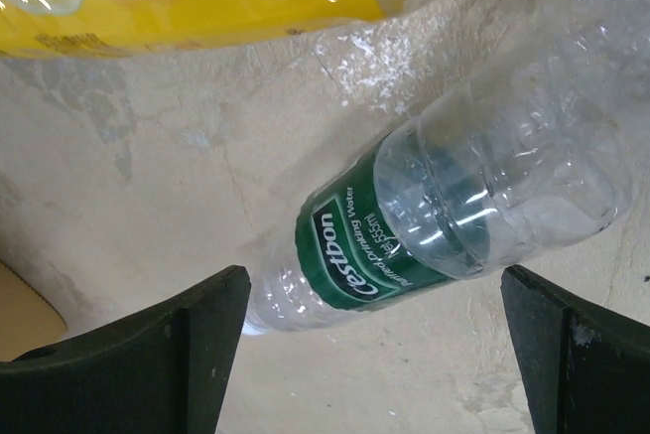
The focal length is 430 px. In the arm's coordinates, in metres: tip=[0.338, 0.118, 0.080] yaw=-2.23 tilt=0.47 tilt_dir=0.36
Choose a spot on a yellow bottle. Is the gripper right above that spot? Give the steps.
Yellow bottle: at (13, 20)
Spot straight below the gripper: (382, 262)
Offset right in the image: about -0.129 m
Offset up in the image: about 0.073 m
Image right, in the arm's axes = (cos(yaw), sin(yaw)) = (cos(-2.23), sin(-2.23)) = (-0.612, -0.790)
Image up, in the arm's axes = (-sin(yaw), cos(yaw)) = (0.790, -0.612)
Move = offset right * image right + offset up * image up = -0.129 * (-0.612, -0.790) + 0.073 * (0.790, -0.612) = (0.137, 0.057) m
New position = tip + move = (0.338, 0.118) + (0.137, 0.057) = (0.475, 0.175) m
Length of the move = sqrt(0.137^2 + 0.057^2) = 0.148 m
Lined up (within 0.02 m)? 0.148 >= 0.02, so no
